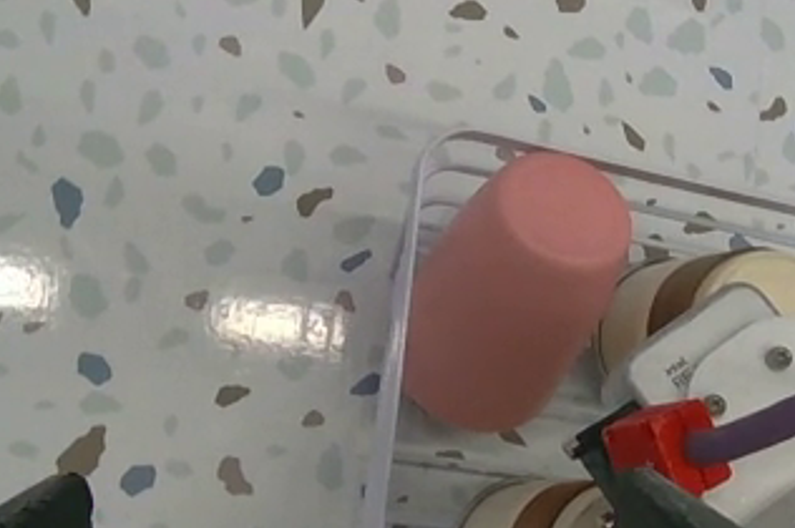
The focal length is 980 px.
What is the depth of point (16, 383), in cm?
41.2
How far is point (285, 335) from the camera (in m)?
0.44
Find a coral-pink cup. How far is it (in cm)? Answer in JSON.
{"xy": [519, 280], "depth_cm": 34.0}
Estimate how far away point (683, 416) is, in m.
0.21
